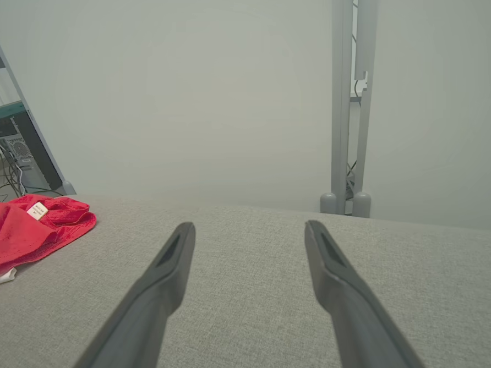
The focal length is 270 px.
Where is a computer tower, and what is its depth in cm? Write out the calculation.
Pixel: (12, 128)
Endpoints: (7, 116), (44, 189)
Size in the image = sqrt((44 - 7)^2 + (189 - 116)^2) = 82 px
Actual size: about 41.4 cm
Depth = focal length * actual size / size in the image = 270 * 41.4 / 82 = 136.3 cm
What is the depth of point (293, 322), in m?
0.215
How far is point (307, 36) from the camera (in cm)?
50.7
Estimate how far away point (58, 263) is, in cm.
33.0
